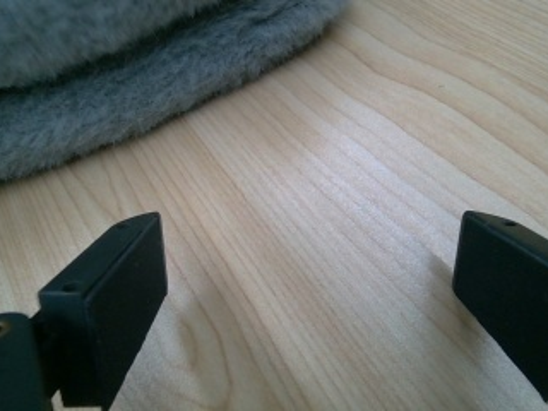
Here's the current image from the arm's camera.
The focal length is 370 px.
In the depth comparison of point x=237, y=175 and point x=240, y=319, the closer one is point x=240, y=319.
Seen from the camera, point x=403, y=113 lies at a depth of 0.132 m.
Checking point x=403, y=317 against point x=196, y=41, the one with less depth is point x=403, y=317.
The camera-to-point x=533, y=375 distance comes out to 0.066 m.
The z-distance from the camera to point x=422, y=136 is 0.127 m.
